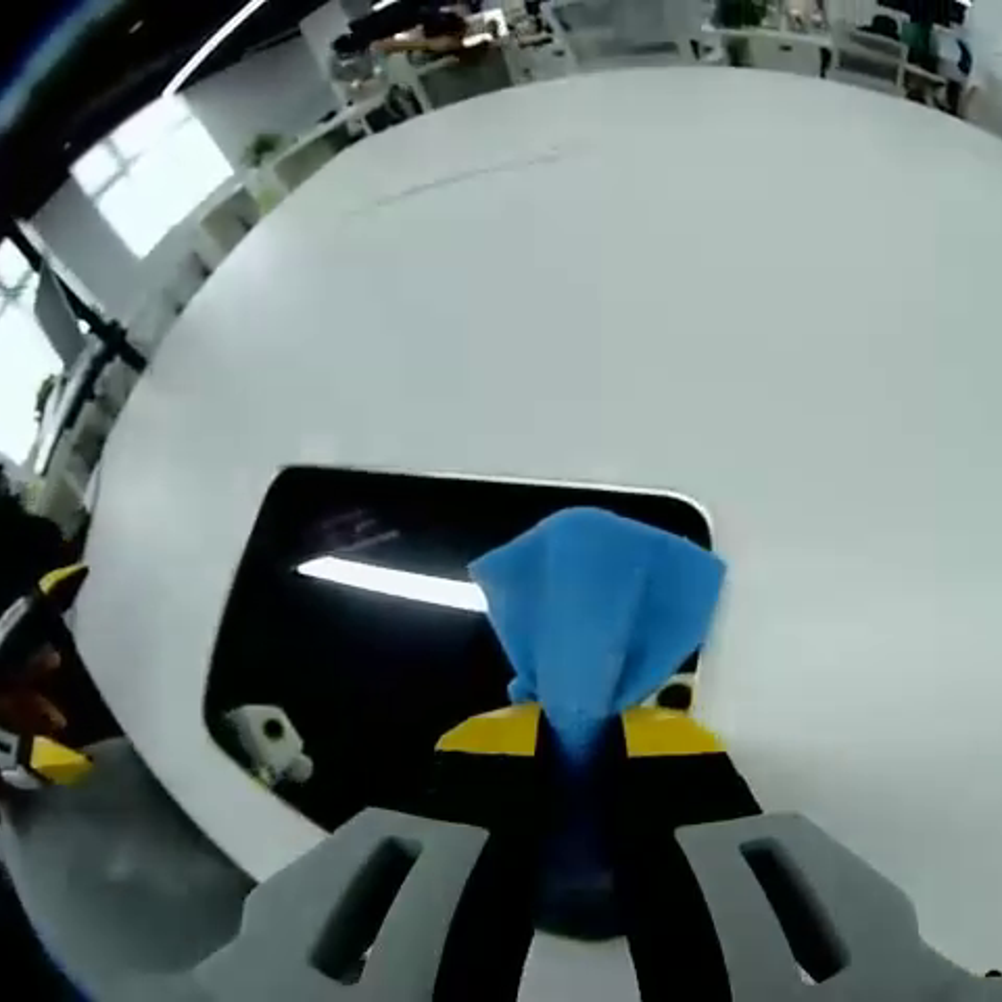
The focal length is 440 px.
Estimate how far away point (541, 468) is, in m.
0.175
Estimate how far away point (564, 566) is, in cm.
10.9
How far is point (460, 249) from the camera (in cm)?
27.2
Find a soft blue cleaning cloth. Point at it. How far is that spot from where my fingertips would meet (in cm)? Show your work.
Where the fingertips would meet: at (596, 690), depth ≈ 12.8 cm
Soft blue cleaning cloth: at (602, 600), depth ≈ 10.7 cm
Forward = object depth - fingertip depth = 10.7 - 12.8 = -2.1 cm
Right of the fingertips ≈ -0.1 cm
Down from the fingertips ≈ -3.3 cm
Straight-line distance = √(forward² + right² + down²) = √((-2.1)² + (-0.1)² + (-3.3)²) = 3.9 cm
